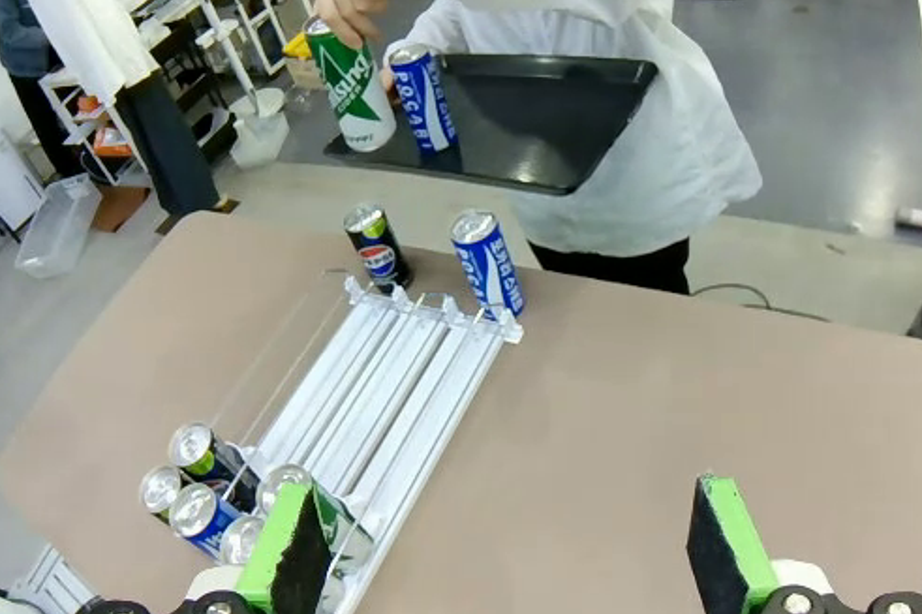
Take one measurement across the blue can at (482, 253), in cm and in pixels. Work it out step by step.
True size ≈ 11.2 cm
Edges: (467, 211), (502, 306)
Apparent size = sqrt((502 - 467)^2 + (306 - 211)^2) = 101 px
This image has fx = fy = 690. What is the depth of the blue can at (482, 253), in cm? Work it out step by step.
Depth = focal length * true size / apparent size = 690 * 11.2 / 101 = 76.5 cm
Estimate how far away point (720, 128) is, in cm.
90.8
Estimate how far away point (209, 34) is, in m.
2.784
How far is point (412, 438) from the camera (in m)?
0.687
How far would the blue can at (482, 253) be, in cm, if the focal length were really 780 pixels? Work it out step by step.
Depth = focal length * true size / apparent size = 780 * 11.2 / 101 = 86.5 cm
